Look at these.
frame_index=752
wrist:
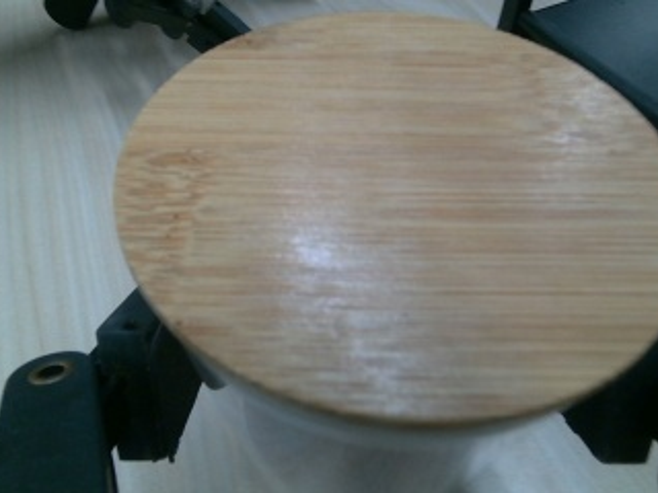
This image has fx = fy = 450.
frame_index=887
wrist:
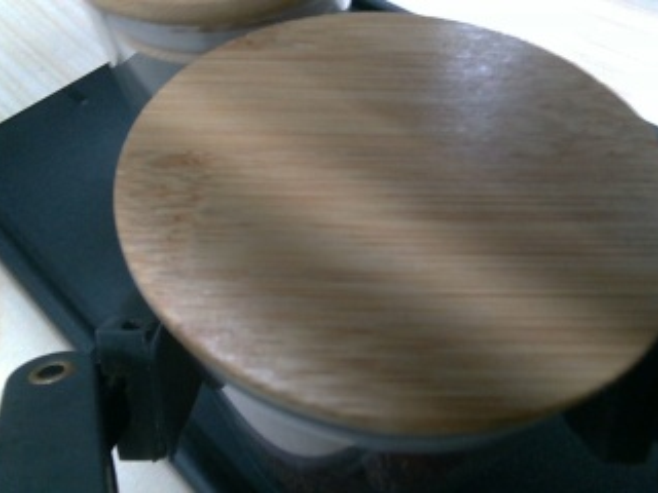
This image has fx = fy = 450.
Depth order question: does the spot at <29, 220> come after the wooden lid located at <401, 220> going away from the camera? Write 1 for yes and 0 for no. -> 1
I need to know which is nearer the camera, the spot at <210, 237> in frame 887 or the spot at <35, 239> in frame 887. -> the spot at <210, 237> in frame 887
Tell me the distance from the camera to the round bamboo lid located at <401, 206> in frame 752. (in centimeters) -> 4.7 centimetres
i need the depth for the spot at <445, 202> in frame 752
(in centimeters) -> 4.7 centimetres
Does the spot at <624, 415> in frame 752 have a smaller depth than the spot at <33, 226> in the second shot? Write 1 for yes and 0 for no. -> 1
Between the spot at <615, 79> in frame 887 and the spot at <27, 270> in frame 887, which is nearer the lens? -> the spot at <27, 270> in frame 887
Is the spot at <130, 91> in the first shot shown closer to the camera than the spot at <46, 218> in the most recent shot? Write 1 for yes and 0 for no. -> 0
